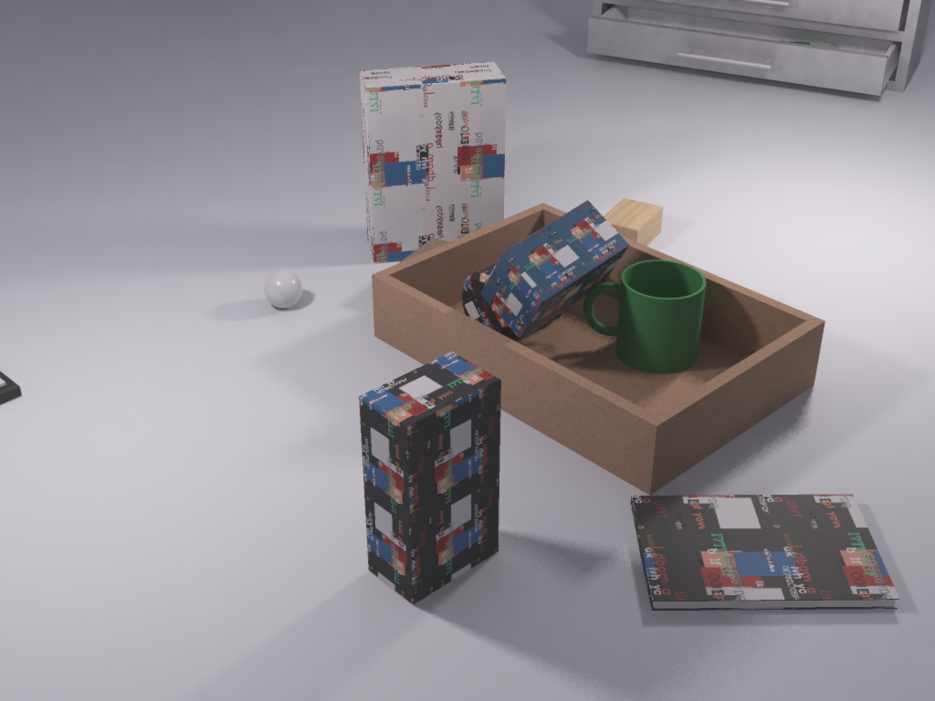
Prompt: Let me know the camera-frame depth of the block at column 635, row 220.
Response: 1.49 m

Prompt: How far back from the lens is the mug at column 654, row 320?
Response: 1.22 m

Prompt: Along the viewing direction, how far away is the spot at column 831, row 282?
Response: 1.43 m

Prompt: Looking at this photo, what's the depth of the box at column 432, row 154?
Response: 1.41 m

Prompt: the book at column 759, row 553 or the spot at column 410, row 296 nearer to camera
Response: The book at column 759, row 553

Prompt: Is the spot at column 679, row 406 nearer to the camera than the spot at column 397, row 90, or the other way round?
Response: The spot at column 679, row 406

